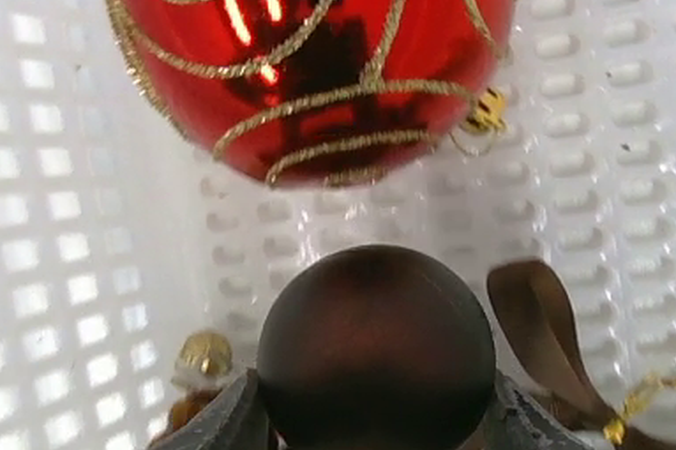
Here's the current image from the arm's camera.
**Does the ray from the fingers go within 0.04 meters of the red bauble at (315, 16)?**
No

**How far is the matte brown bauble at (376, 362) from the end effector fingertips? Report lengths in m.**
~0.028 meters

**how far left-right is the white perforated basket at (36, 242) relative to the hand
Report lengths in m.**
Left 0.081 meters

**Give the along-axis distance from the fingertip plane to the white perforated basket at (36, 242). Report lengths in m.**
~0.033 meters

**find the forward offset of the red bauble at (315, 16) from the fingertips along the approach axis
Report lengths in m.**
~0.022 meters

